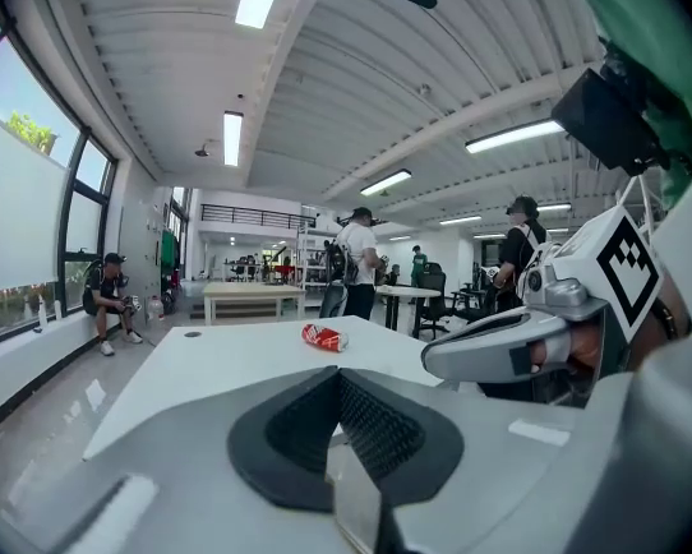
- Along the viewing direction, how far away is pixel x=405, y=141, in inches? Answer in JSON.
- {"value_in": 91.1}
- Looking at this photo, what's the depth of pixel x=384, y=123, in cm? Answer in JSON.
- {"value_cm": 203.1}
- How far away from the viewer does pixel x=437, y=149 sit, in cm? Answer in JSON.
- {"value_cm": 247.0}
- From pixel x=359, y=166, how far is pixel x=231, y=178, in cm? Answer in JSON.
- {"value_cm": 254.3}
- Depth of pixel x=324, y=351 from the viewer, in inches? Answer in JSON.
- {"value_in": 20.2}
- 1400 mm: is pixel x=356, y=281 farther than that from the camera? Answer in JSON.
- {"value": true}
